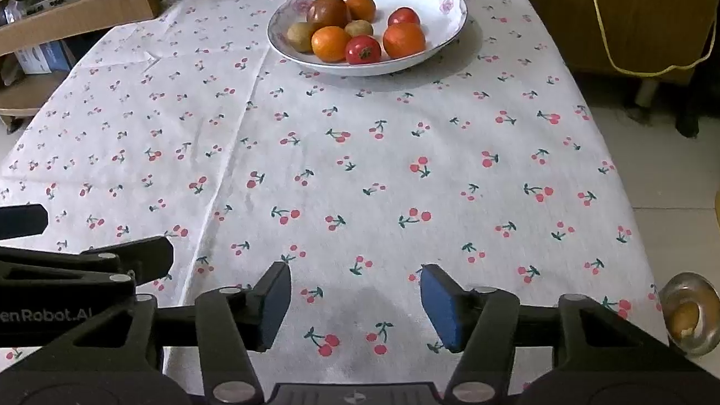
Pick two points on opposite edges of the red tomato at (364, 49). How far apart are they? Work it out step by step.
Physical size ≈ 2.8 cm
Edge pixels: (346, 51), (380, 48)
Size in the image = √((380 − 346)² + (51 − 48)²) = 34 px
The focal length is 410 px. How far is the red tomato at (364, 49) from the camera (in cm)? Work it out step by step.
Depth = focal length × physical size ÷ size in the image = 410 × 2.8 ÷ 34 = 33.8 cm
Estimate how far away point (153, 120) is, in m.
0.34
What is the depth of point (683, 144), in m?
0.60
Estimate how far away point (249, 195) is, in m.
0.27
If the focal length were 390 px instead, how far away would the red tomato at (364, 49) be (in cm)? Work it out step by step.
Depth = focal length × physical size ÷ size in the image = 390 × 2.8 ÷ 34 = 32.1 cm
